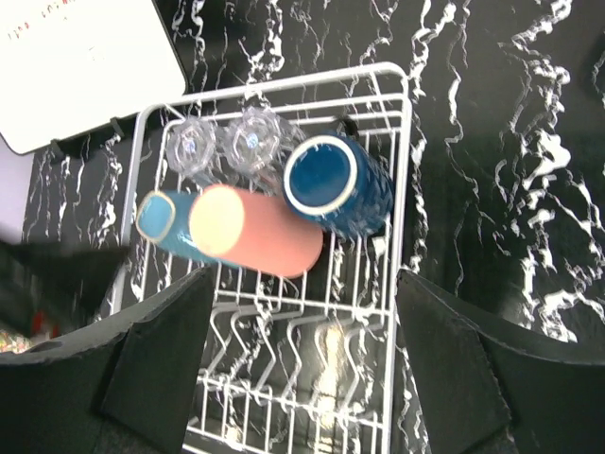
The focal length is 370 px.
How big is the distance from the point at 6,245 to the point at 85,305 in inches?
2.82

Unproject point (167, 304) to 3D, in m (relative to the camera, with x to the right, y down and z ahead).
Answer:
(-0.039, 0.021, 0.105)

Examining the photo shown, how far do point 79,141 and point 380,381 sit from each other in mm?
632

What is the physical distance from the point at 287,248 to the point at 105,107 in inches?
16.35

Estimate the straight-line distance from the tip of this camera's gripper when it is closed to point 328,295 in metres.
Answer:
0.277

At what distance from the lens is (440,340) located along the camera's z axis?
99 millimetres

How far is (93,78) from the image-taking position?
549mm

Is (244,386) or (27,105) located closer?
(244,386)

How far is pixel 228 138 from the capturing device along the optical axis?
14.93 inches

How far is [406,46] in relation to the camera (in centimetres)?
42.4

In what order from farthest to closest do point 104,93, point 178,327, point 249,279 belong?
point 104,93 → point 249,279 → point 178,327

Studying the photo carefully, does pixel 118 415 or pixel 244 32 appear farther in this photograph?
pixel 244 32

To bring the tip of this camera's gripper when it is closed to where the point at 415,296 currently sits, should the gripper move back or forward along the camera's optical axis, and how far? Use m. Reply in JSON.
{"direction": "back", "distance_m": 0.027}

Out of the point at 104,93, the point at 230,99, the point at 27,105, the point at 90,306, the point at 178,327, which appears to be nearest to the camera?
the point at 178,327

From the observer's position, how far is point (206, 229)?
1.035ft

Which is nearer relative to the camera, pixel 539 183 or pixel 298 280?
pixel 539 183

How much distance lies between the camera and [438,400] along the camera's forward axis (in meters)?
0.101

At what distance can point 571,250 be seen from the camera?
0.333 m

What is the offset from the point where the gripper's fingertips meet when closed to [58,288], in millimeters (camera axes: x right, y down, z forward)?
(-171, 20, 106)

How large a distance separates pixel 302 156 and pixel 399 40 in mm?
212

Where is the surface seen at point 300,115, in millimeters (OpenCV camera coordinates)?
(-8, -146, 470)

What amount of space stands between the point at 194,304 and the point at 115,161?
570 millimetres

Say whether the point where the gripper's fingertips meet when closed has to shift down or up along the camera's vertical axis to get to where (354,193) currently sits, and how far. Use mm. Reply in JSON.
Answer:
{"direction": "up", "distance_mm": 50}

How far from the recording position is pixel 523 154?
0.359 meters

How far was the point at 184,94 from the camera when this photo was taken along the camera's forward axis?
0.523m

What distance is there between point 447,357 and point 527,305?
0.302m

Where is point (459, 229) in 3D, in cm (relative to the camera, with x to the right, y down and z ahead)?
(15.6, -0.2, 37.4)
